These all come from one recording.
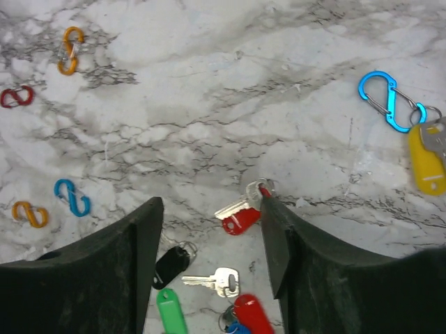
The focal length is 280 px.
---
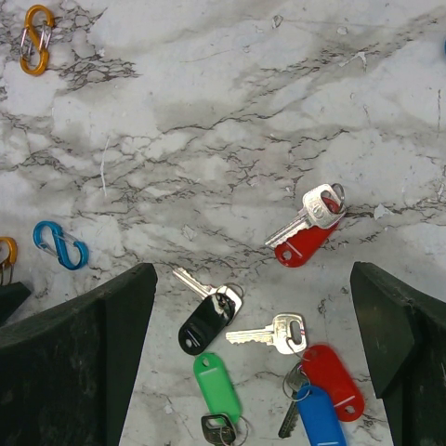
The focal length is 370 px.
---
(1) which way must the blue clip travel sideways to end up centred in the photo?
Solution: right
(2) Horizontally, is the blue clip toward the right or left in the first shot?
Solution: right
